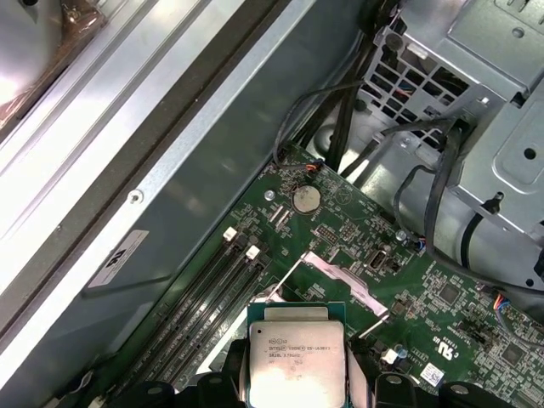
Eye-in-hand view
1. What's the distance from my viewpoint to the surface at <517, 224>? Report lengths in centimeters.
16.4 centimeters
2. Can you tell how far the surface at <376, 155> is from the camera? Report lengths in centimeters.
26.9 centimeters
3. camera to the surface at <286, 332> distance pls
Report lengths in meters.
0.151 meters
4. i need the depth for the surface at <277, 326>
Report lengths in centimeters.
15.2 centimeters
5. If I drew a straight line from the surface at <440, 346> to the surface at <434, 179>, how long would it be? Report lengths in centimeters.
12.8 centimeters
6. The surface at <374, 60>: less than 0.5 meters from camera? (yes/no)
yes
